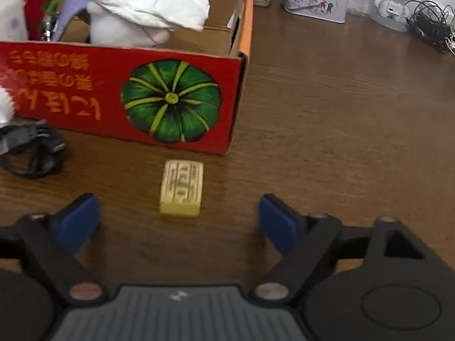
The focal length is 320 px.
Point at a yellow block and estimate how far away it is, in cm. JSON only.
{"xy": [181, 186], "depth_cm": 16.8}
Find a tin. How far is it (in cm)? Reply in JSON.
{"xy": [315, 1], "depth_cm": 44.4}
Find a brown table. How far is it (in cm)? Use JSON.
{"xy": [349, 114], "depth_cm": 24.9}
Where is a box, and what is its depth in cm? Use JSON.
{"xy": [77, 88], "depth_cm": 19.0}
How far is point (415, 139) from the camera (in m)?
0.223
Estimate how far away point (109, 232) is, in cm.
15.6
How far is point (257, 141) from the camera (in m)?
0.218
